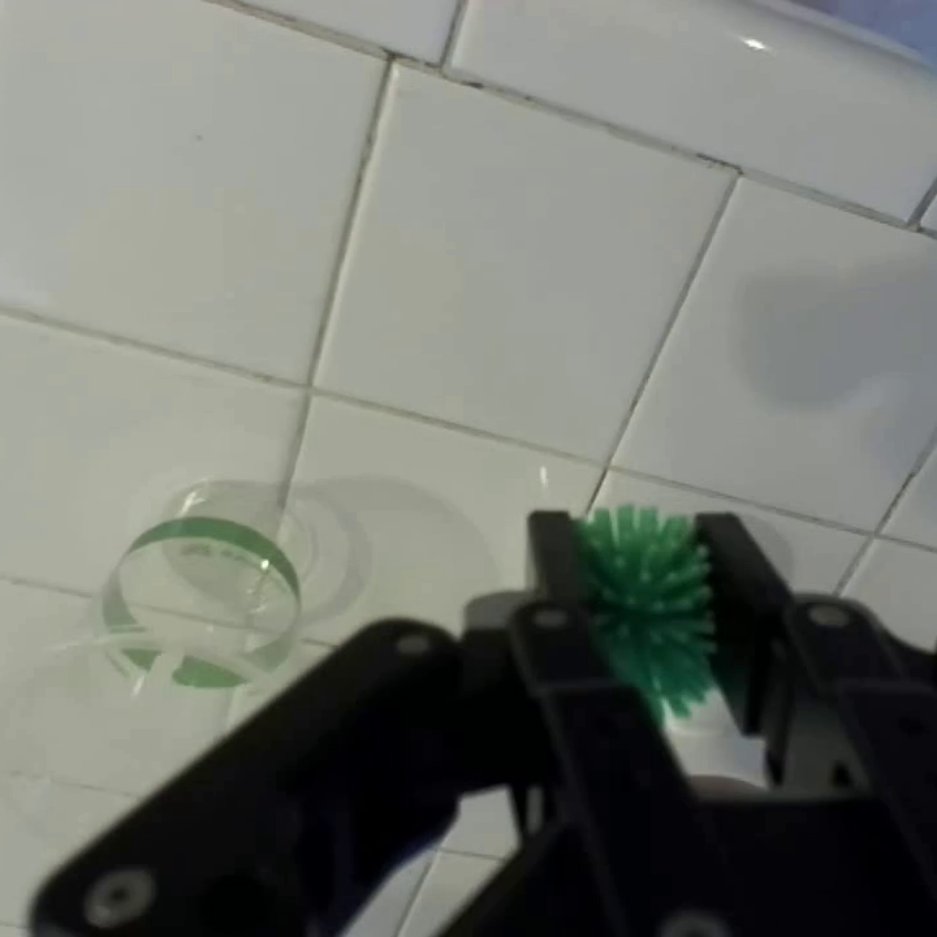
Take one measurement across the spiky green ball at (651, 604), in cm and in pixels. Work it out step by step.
Actual size ≈ 3.5 cm
Edge pixels: (637, 507), (667, 709)
Size in pixels = √((667 − 637)² + (709 − 507)²) = 204 px
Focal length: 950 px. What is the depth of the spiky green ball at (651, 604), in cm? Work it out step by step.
Distance = focal length × actual size ÷ size in pixels = 950 × 3.5 ÷ 204 = 16.3 cm
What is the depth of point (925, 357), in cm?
33.1
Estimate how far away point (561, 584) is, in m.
0.139
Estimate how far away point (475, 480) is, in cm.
35.1
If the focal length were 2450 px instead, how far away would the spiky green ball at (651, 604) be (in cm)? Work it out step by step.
Distance = focal length × actual size ÷ size in pixels = 2450 × 3.5 ÷ 204 = 42.0 cm
